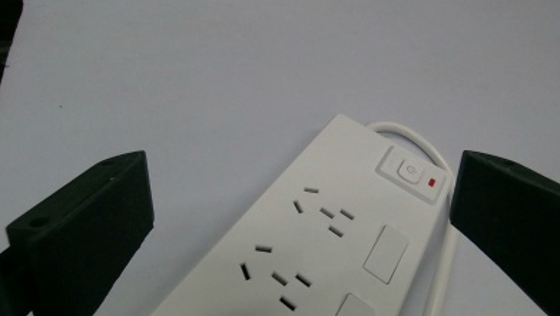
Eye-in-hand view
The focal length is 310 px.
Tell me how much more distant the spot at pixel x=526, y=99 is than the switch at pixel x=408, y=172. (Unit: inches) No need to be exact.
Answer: Roughly 4 inches farther from the camera.
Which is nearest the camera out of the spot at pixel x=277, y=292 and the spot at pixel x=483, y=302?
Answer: The spot at pixel x=277, y=292 is closest.
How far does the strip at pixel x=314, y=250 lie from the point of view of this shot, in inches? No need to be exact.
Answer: The camera is 6 inches from the strip at pixel x=314, y=250.
